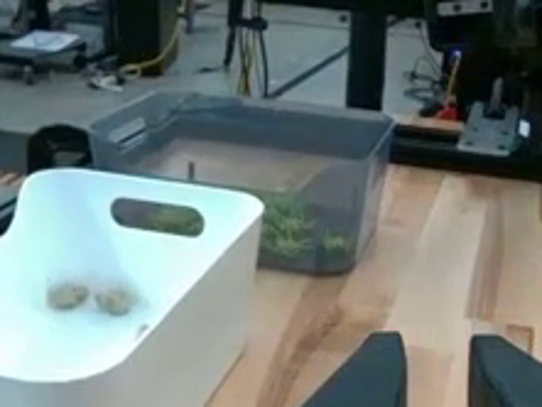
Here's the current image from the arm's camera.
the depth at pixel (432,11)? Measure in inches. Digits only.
22.5
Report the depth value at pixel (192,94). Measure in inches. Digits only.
28.0
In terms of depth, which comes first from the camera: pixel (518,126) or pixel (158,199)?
pixel (158,199)
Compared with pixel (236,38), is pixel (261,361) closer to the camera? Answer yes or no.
yes
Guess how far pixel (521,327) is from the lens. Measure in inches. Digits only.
18.5
